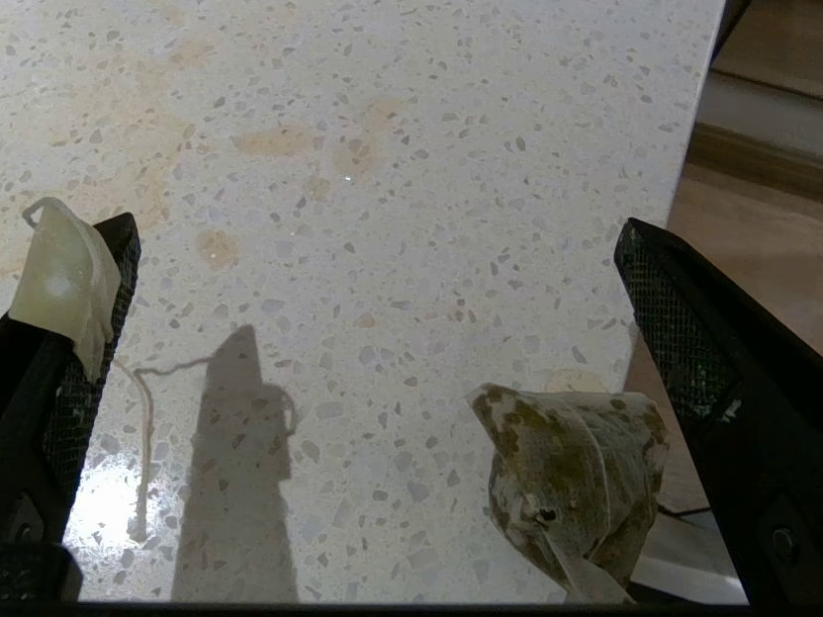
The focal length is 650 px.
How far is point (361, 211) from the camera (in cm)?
17.0
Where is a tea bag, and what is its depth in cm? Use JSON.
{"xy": [578, 440], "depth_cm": 11.6}
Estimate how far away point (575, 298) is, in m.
0.157
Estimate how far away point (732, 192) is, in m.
1.134
